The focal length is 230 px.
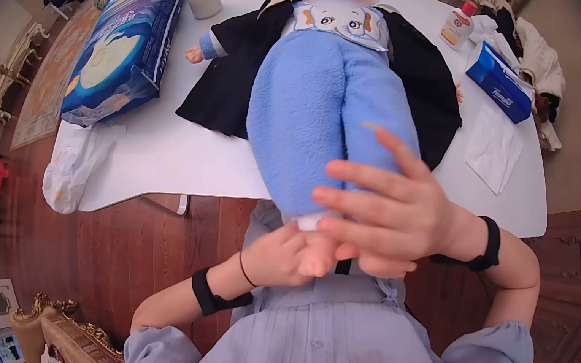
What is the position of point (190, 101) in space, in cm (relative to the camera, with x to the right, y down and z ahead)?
(-16.3, -13.4, 34.1)

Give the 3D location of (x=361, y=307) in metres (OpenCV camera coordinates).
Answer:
(0.089, 0.153, 0.247)

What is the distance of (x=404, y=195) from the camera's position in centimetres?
15.5

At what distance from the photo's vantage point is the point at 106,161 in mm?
341

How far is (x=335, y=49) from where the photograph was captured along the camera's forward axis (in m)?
0.221

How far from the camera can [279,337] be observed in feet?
0.704

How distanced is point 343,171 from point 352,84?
0.109 m

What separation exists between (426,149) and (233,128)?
285mm

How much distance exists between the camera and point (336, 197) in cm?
16.7

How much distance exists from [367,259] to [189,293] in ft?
0.791

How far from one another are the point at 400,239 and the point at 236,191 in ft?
0.774

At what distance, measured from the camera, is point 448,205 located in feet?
0.572

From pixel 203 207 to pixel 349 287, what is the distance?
0.910 meters

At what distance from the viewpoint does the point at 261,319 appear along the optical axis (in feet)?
0.794

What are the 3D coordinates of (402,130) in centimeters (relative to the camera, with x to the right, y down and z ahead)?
(10.2, -4.8, 19.2)

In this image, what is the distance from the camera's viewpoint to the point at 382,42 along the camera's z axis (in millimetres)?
267

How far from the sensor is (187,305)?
26.2 cm

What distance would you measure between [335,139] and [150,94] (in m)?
0.311
